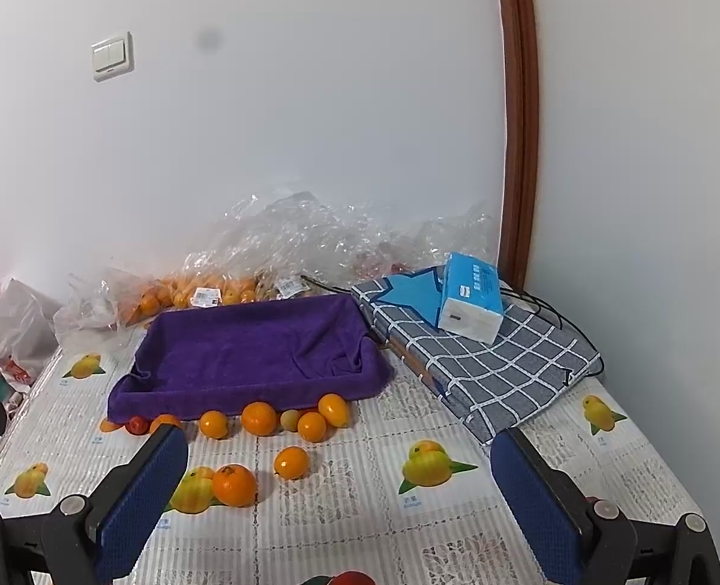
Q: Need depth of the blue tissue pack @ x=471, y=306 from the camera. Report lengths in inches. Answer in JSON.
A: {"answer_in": 19.3}
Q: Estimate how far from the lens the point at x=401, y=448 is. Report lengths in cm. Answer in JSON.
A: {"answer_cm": 37.0}
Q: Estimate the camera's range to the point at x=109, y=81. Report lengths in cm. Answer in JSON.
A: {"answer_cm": 50.6}
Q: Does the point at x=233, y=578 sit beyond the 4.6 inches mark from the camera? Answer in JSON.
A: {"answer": true}
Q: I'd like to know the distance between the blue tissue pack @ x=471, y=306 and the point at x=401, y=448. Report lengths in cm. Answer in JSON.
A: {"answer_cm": 21.9}
